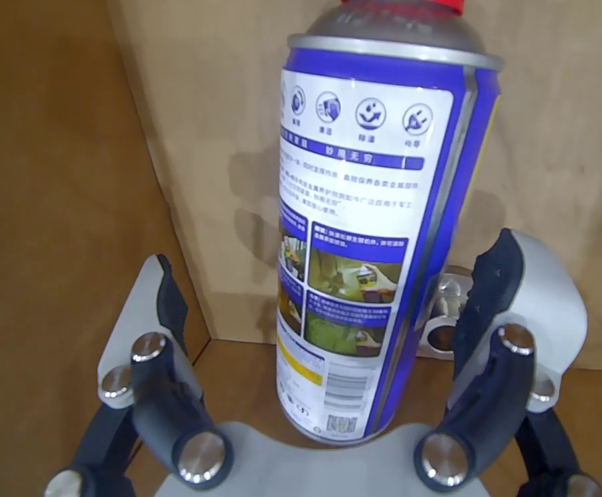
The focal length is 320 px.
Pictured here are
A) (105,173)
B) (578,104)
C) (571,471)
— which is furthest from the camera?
(105,173)

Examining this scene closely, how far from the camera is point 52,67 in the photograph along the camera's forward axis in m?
0.116

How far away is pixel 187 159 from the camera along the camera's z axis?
0.163 meters

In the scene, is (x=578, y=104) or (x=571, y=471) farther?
(x=578, y=104)

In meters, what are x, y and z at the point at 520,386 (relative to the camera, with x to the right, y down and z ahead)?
(0.047, 0.030, 0.064)

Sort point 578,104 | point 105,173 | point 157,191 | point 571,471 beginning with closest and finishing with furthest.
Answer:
point 571,471 < point 578,104 < point 105,173 < point 157,191

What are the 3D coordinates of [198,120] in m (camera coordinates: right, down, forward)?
(-0.049, -0.059, 0.151)

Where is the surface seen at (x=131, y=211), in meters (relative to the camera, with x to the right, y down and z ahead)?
(-0.081, -0.017, 0.159)

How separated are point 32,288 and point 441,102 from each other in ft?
0.472

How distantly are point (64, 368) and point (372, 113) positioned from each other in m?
0.146

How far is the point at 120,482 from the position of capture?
0.250 feet

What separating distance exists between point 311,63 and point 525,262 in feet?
0.256

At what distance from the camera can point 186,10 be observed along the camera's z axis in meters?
0.128

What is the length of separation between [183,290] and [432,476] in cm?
17.6

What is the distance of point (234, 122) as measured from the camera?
0.482 feet

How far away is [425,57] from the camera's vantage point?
6.5 cm

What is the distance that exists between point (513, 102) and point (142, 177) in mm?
170

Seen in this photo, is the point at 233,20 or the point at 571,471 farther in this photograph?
the point at 233,20

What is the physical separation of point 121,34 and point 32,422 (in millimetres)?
158

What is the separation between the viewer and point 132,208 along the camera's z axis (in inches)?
6.27

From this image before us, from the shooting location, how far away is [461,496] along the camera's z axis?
50 mm

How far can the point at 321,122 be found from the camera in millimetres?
78

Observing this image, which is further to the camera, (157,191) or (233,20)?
(157,191)
